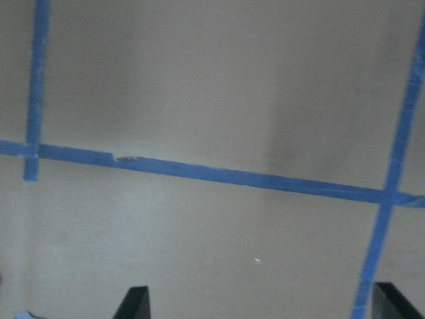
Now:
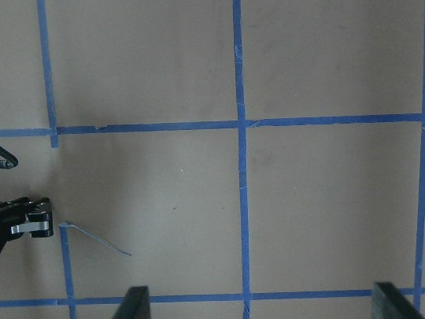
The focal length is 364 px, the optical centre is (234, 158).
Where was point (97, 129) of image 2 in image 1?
[116, 161]
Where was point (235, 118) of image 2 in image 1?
[379, 186]
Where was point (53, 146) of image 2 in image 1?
[26, 177]
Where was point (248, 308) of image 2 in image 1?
out of view
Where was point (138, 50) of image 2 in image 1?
[226, 24]
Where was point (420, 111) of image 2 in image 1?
out of view
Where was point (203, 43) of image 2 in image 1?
[354, 35]
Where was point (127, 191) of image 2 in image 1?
[151, 279]
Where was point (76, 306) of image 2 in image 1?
out of view
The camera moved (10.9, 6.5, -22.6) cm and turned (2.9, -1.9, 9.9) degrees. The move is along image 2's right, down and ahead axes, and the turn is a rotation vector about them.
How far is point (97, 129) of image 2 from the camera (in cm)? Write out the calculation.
Match in image 1: (116, 161)
Lens distortion: small
With the camera's turn undone = (116, 161) rotated by (-2.9, 1.9, -9.9) degrees = (133, 198)
Parallax in y = 198 - 129 = 69 px
Pixels from centre = 198 - 158 = 40 px
Depth = (focal length · move down - pixels from centre · move ahead) / parallax = (364 · 6.5 - 40 · (-22.6)) / 69 = (2366 - (-904)) / 69 = 3270 / 69 = 47.4 cm
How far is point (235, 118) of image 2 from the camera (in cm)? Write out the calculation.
Match in image 1: (379, 186)
Lens distortion: small
With the camera's turn undone = (379, 186) rotated by (-2.9, 1.9, -9.9) degrees = (398, 178)
Parallax in x = 398 - 235 = 163 px
Pixels from centre = 398 - 234 = 164 px
Depth = (focal length · move right - pixels from centre · move ahead) / parallax = (364 · 10.9 - 164 · (-22.6)) / 163 = (3967.6 - (-3706.4)) / 163 = 7674 / 163 = 47.1 cm
